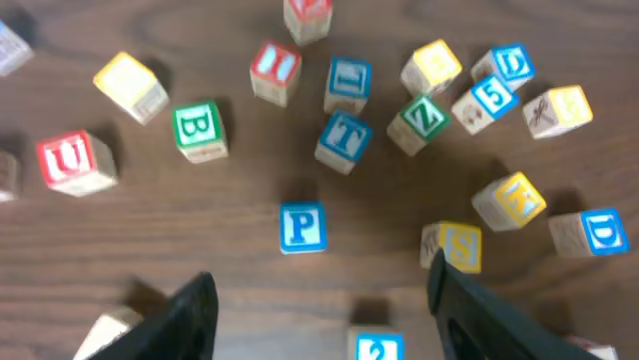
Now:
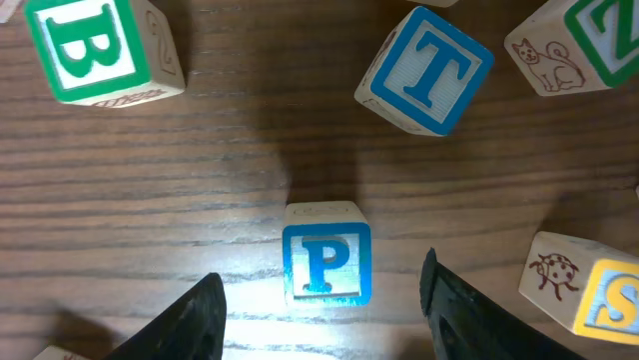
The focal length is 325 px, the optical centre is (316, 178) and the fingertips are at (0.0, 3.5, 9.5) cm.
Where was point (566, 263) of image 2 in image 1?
[433, 235]
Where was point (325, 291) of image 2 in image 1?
[302, 243]
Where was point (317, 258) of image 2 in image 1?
[297, 224]
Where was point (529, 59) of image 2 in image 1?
[397, 138]
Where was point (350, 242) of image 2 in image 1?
[314, 215]
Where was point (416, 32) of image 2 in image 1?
[337, 120]
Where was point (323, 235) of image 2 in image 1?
[300, 211]
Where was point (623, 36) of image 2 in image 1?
[425, 121]
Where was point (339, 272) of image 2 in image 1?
[309, 232]
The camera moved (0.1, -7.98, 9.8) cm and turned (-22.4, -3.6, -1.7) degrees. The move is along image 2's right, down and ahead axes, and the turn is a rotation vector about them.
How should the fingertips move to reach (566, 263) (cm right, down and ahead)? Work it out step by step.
Same point in image 1: (433, 235)
Lens distortion: small
With the camera's turn undone = (433, 235) rotated by (22.4, 3.6, 1.7) degrees = (458, 110)
Disparity in y = 110 - 263 = -153 px
Pixels from centre = 110 - 178 = -68 px
Depth = (focal length · move down - pixels from centre · move ahead) / disparity = (325 · (-7.98) - (-68) · 9.8) / (-153) = (-2593.5 - (-666.4)) / (-153) = -1927.1 / (-153) = 12.6 cm
Right of the camera ≈ 9.9 cm
Down from the camera ≈ 3.3 cm
From the fingertips = (right, down, depth) - fingertips = (9.9, 3.3, 12.6) - (0.0, 3.5, 9.5) = (9.9, -0.2, 3.1) cm
Between the fingers? no
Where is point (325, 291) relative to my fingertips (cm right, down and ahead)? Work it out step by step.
Same point in image 1: (302, 243)
Lens distortion: small
With the camera's turn undone = (302, 243) rotated by (22.4, 3.6, 1.7) degrees = (323, 114)
Disparity in y = 114 - 291 = -177 px
Pixels from centre = 114 - 178 = -64 px
Depth = (focal length · move down - pixels from centre · move ahead) / disparity = (325 · (-7.98) - (-64) · 9.8) / (-177) = (-2593.5 - (-627.2)) / (-177) = -1966.3 / (-177) = 11.1 cm
Right of the camera = (x - centre x) · depth / focal length = (325 - 316) · 11.1 / 325 = 0.3 cm
Down from the camera = (y - centre y) · depth / focal length = (291 - 178) · 11.1 / 325 = 3.9 cm
From the fingertips = (right, down, depth) - fingertips = (0.3, 3.9, 11.1) - (0.0, 3.5, 9.5) = (0.3, 0.4, 1.6) cm
Between the fingers? maybe
